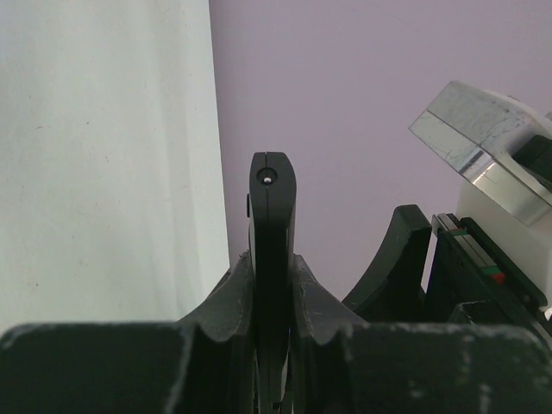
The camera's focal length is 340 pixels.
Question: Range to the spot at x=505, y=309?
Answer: About 11.0 centimetres.

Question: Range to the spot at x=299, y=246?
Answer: About 74.5 centimetres.

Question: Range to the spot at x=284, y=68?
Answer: About 69.3 centimetres.

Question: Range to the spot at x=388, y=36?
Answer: About 66.5 centimetres.

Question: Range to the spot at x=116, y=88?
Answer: About 30.0 centimetres.

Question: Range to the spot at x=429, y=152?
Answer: About 68.6 centimetres.

